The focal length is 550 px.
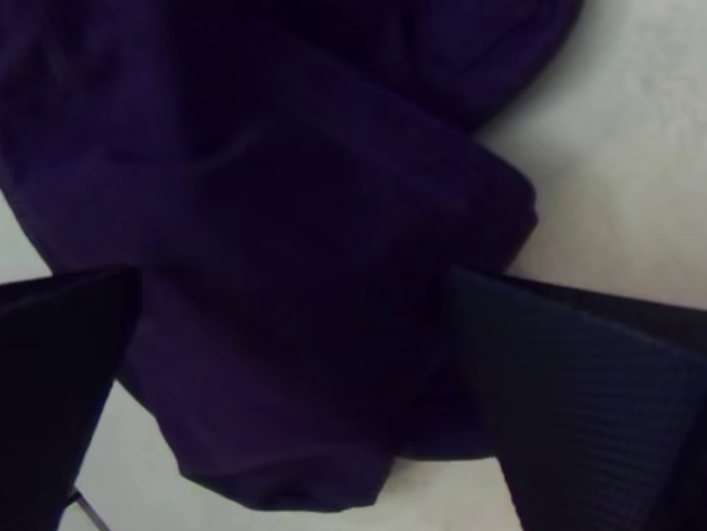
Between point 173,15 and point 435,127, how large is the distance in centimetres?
6.6

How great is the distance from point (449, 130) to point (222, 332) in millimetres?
72

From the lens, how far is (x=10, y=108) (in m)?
0.107

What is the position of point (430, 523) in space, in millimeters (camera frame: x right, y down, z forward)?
(32, 106, 205)

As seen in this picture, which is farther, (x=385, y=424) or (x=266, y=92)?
(x=385, y=424)

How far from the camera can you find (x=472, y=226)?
134 millimetres

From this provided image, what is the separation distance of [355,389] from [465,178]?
6.1cm

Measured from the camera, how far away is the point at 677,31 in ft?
0.404

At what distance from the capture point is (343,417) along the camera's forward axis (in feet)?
0.475

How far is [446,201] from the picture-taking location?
131mm

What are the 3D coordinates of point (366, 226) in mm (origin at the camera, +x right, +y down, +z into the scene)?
(3, -9, 132)

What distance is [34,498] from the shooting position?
0.071 m

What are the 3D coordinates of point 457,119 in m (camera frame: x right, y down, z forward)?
(0.028, -0.038, 0.143)

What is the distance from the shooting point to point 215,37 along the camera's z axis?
11.3 centimetres

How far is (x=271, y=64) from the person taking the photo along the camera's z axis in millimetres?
121

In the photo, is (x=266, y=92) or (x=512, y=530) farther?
(x=512, y=530)

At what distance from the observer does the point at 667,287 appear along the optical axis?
0.145m

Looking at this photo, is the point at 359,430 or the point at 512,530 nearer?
the point at 359,430

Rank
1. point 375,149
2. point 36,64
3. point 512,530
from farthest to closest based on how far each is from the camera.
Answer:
point 512,530, point 375,149, point 36,64

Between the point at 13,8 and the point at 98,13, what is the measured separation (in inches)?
0.82

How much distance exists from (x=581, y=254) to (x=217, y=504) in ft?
0.688

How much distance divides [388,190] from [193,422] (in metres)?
0.085

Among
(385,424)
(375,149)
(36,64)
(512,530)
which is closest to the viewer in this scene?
(36,64)
